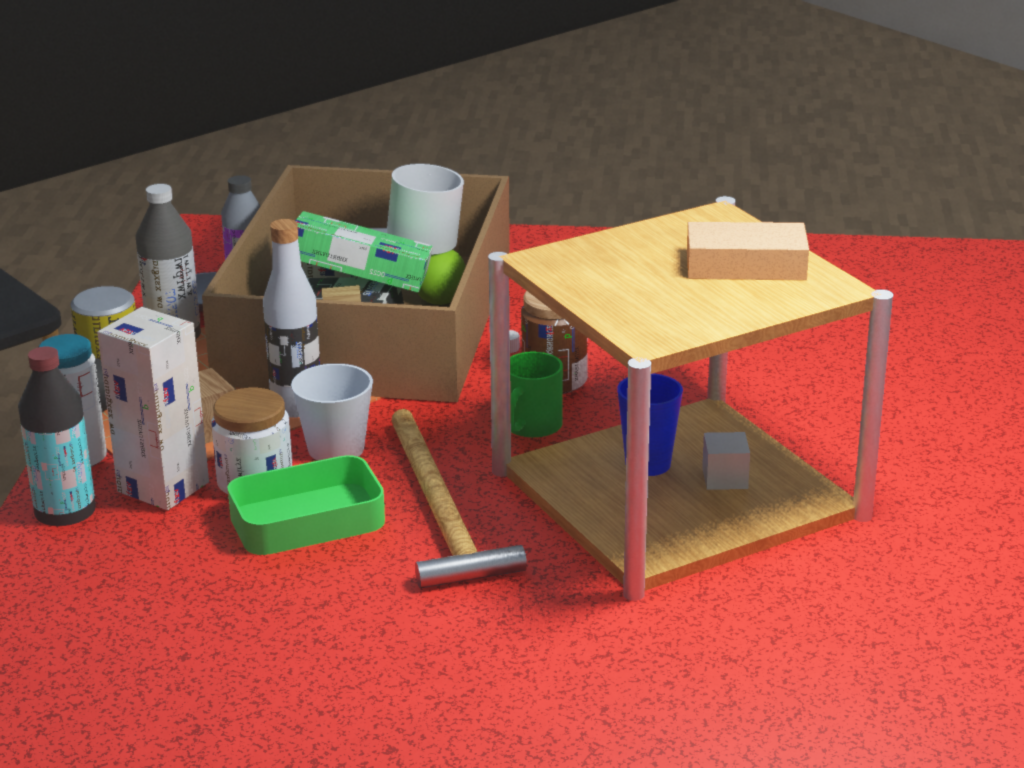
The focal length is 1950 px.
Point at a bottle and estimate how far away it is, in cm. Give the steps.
Position in the image: (167, 259)
Endpoints: (139, 265), (193, 260)
Size in the image = √((193 − 139)² + (265 − 260)²) = 54 px
Real size ≈ 6.5 cm
Depth = focal length × real size ÷ size in the image = 1950 × 6.5 ÷ 54 = 234.7 cm
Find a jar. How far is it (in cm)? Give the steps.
Position in the image: (249, 434)
Endpoints: (246, 388), (255, 473)
Size in the image = √((255 − 246)² + (473 − 388)²) = 85 px
Real size ≈ 9.6 cm
Depth = focal length × real size ÷ size in the image = 1950 × 9.6 ÷ 85 = 220.2 cm
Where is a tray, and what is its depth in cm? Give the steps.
Position in the image: (306, 504)
Endpoints: (231, 520), (382, 489)
Size in the image = √((382 − 231)² + (520 − 489)²) = 154 px
Real size ≈ 16.3 cm
Depth = focal length × real size ÷ size in the image = 1950 × 16.3 ÷ 154 = 206.4 cm
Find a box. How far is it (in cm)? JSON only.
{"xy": [362, 251], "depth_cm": 235.8}
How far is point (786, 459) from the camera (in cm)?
214.5
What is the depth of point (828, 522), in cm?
204.7
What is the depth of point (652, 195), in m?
4.905
